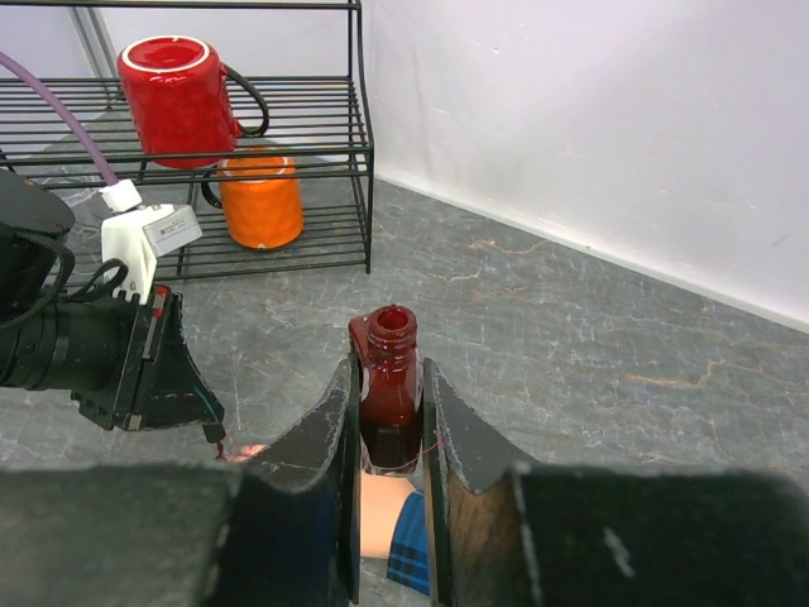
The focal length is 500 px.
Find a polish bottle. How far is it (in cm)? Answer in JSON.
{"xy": [383, 335], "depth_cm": 11.8}
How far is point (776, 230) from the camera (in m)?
0.552
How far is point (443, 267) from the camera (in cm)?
59.8
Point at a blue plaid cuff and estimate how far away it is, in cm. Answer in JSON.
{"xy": [408, 565], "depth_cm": 35.3}
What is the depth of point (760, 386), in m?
0.526
